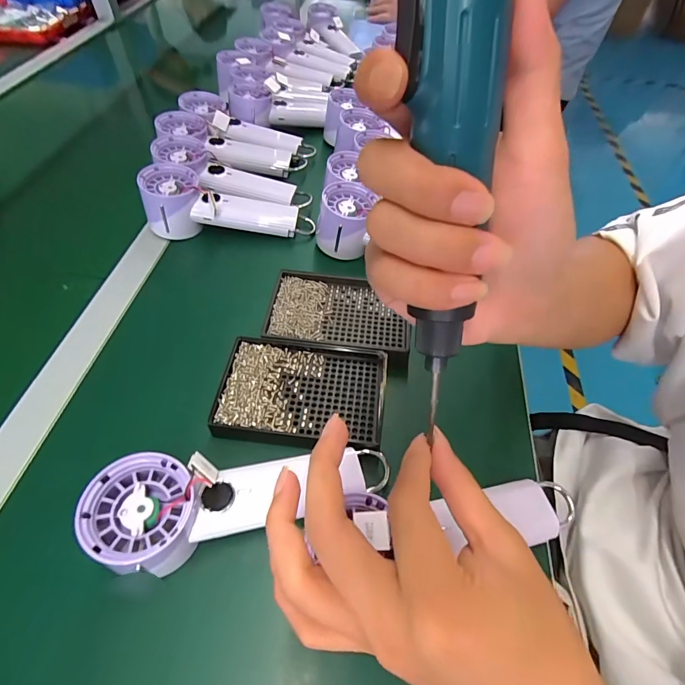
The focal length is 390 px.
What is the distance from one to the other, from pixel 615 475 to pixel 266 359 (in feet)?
1.131

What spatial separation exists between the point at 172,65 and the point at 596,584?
185.4 centimetres

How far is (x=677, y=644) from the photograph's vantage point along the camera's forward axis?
275mm

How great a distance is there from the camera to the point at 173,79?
1.467 m

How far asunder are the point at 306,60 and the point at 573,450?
759mm

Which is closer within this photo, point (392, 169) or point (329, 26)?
point (392, 169)

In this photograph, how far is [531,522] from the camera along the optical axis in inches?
10.85

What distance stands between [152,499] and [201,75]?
1.950 metres

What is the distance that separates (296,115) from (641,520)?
65.8 cm

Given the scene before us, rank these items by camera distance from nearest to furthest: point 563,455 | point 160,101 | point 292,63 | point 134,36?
point 563,455 < point 292,63 < point 134,36 < point 160,101

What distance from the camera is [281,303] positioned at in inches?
15.18

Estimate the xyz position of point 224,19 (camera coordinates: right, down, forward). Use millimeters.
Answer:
(-610, -1663, 2010)

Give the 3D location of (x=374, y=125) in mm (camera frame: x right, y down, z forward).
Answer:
(46, -305, 550)

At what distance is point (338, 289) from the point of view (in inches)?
16.06

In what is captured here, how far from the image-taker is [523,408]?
36.8cm

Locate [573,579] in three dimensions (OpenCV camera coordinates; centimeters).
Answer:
(19.6, 20.1, 33.2)

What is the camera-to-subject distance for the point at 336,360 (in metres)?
0.356

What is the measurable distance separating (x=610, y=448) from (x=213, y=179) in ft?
1.752

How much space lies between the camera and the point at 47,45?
0.792 m

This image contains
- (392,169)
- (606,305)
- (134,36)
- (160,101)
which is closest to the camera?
(392,169)

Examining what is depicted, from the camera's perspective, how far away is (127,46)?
3.160 ft

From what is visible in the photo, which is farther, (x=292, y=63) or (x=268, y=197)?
(x=292, y=63)

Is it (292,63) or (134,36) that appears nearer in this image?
(292,63)
